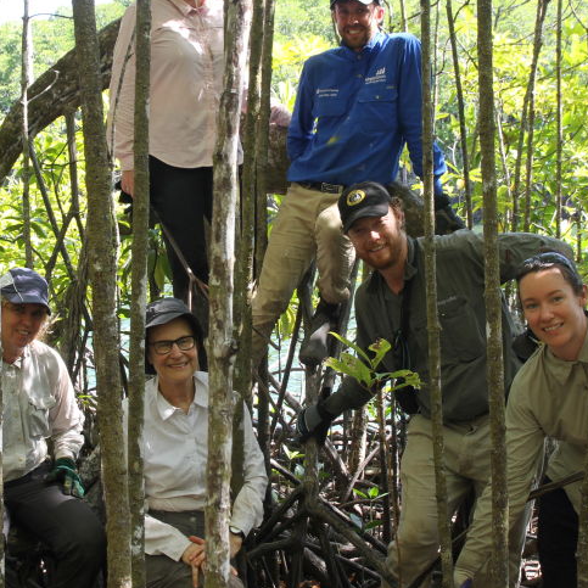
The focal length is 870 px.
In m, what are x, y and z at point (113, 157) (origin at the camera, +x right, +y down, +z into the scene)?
(-0.60, -0.45, 2.86)

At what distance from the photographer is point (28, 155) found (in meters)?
3.29

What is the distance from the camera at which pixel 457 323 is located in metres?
2.80

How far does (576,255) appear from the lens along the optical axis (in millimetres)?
4523

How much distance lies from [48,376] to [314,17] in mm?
16980

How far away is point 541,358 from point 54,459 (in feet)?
5.87

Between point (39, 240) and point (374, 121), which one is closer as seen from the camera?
point (374, 121)

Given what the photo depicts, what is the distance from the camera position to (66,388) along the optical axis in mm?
3159

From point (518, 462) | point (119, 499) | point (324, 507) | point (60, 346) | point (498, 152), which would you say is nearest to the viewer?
point (119, 499)

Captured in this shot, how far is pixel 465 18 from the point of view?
579cm

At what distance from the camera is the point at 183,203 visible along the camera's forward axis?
3.25 meters

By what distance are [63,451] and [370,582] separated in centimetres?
145

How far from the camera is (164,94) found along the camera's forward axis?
10.4ft

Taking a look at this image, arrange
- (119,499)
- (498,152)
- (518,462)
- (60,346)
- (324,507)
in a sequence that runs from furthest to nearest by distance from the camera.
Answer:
(498,152) → (60,346) → (324,507) → (518,462) → (119,499)

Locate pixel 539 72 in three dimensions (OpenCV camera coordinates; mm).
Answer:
(1526, -1377, 5424)

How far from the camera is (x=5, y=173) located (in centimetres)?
410

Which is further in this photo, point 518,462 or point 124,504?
point 518,462

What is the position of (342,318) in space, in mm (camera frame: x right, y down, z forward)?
(193, 96, 3455)

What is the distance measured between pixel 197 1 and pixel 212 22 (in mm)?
92

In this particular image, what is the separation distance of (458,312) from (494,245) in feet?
4.32

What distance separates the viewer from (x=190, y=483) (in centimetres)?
273

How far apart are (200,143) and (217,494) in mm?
2175

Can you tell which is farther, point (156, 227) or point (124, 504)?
point (156, 227)
